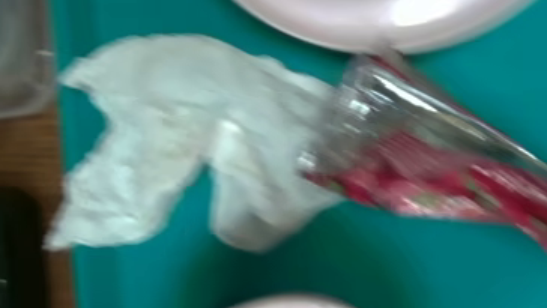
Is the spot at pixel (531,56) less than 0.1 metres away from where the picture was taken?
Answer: No
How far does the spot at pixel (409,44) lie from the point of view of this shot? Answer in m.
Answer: 0.208
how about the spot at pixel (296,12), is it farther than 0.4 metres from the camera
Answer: No
